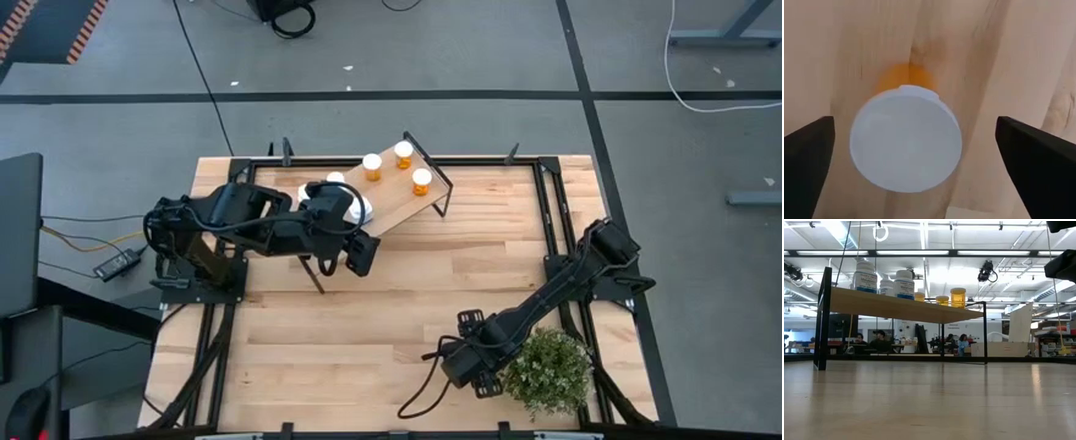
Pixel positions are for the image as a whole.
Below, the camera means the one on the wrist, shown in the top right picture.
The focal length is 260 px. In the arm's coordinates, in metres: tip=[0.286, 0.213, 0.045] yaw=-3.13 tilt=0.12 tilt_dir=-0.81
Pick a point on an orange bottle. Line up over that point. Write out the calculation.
Orange bottle: at (905, 136)
Going straight down, the gripper lands at: (919, 125)
Gap right in the image ≈ -0.005 m
Gap up in the image ≈ 0.000 m
Image right, in the arm's axes = (cos(yaw), sin(yaw)) = (cos(-3.13), sin(-3.13)) = (-1.000, -0.012)
Image up, in the arm's axes = (-sin(yaw), cos(yaw)) = (0.012, -1.000)
Move = gap right · image right + gap up · image up = -0.005 · (-1.000, -0.012) + 0.000 · (0.012, -1.000) = (0.005, 0.000) m
New position = tip + move = (0.286, 0.213) + (0.005, 0.000) = (0.291, 0.213) m
Distance to move = √(0.005² + 0.000²) = 0.005 m
Lined up to begin with (within 0.02 m)? 0.005 < 0.02, so yes
